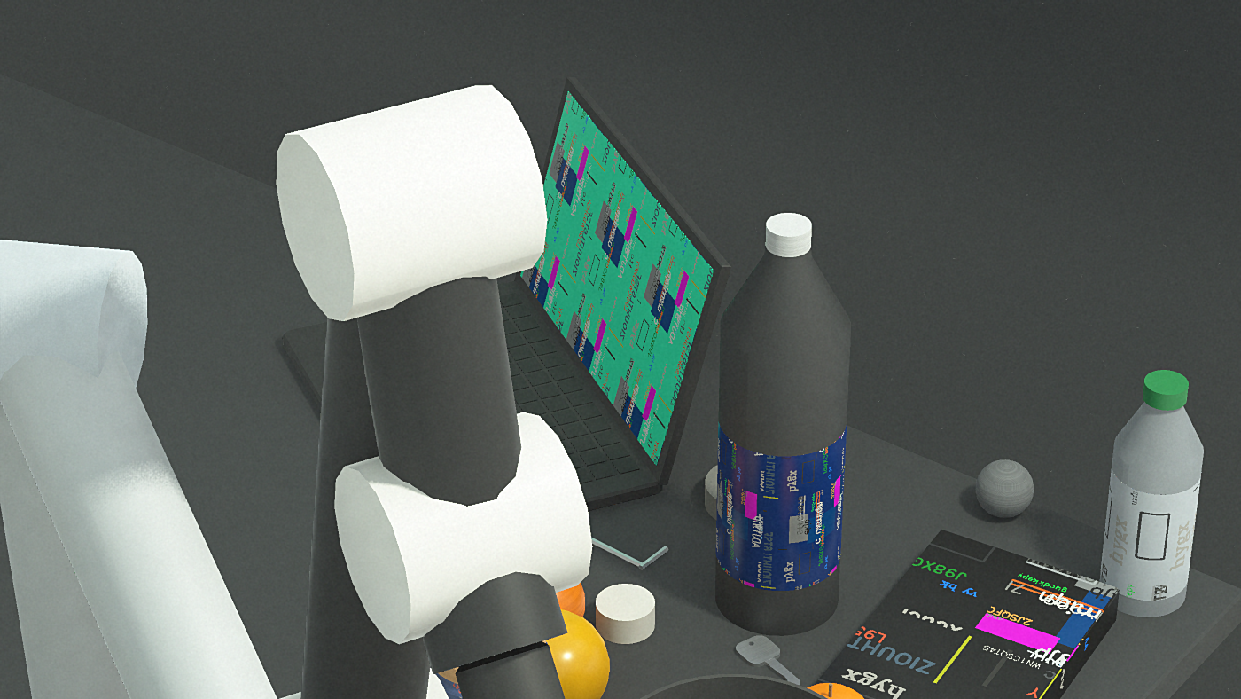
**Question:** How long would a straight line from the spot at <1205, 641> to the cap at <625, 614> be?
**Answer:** approximately 0.41 meters

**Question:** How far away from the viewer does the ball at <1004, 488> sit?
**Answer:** approximately 2.27 meters

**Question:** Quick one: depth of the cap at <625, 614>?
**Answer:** approximately 2.17 meters

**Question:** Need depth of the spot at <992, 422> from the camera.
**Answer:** approximately 2.66 meters

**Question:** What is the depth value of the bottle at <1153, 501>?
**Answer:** approximately 2.15 meters

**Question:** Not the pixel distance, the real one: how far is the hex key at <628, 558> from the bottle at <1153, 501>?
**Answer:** approximately 0.38 meters

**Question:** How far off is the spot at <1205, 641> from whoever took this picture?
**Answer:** approximately 2.20 meters

